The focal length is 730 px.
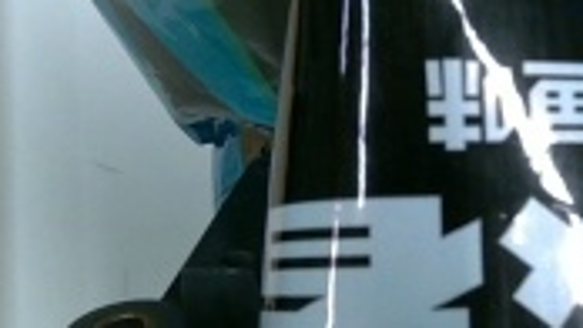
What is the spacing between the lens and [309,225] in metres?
0.061

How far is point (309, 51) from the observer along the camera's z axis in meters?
0.062

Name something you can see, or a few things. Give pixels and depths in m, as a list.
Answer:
- bag (561, 165): 0.058 m
- tray (41, 185): 0.217 m

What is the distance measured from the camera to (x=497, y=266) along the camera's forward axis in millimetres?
58

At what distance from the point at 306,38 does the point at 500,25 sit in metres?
0.016

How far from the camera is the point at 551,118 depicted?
0.058 metres

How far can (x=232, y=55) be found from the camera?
0.307 feet

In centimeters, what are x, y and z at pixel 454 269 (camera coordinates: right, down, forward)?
(1.3, 0.9, 5.8)

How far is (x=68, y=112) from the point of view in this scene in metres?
0.223

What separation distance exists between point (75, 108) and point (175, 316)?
15.7 cm

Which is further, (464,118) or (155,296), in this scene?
(155,296)

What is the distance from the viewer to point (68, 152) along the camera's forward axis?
0.220 m

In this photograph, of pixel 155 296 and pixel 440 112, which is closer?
pixel 440 112

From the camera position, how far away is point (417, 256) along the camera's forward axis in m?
0.059

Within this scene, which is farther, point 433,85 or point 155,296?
point 155,296

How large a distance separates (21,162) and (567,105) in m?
0.187

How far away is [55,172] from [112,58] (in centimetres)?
3.7

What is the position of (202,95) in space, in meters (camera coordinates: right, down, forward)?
(-0.012, -0.010, 0.112)
